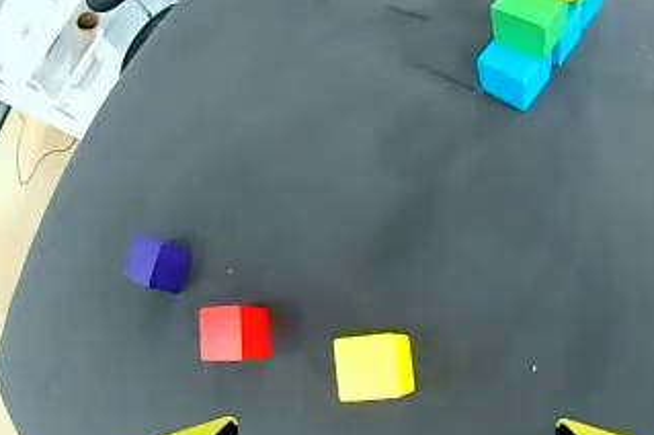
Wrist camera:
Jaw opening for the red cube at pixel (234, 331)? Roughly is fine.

From the image, the width of the red cube at pixel (234, 331) is estimated at 1 inch.

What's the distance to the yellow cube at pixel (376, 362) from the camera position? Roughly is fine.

The depth at the yellow cube at pixel (376, 362) is 8 inches.

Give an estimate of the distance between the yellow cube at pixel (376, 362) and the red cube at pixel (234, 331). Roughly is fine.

The estimated distance from the red cube at pixel (234, 331) to the yellow cube at pixel (376, 362) is 3 inches.

